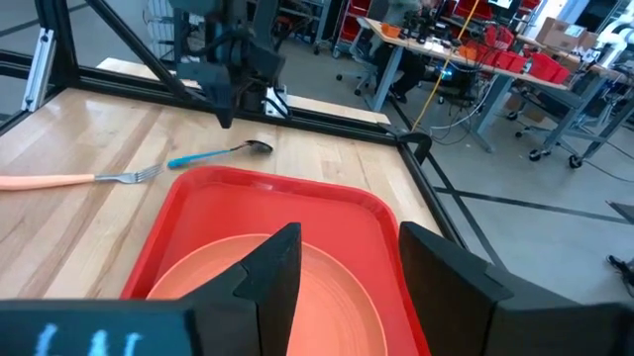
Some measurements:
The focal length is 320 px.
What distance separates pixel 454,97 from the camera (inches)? Maybe 154 inches.
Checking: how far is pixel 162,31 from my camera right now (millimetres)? Pixel 162,31 sits about 2622 millimetres away.
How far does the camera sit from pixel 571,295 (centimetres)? Approximately 185 centimetres.
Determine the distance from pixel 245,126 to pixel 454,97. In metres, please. Approximately 3.80 metres.
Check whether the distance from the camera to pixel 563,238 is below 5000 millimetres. Yes
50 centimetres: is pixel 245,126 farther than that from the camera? Yes
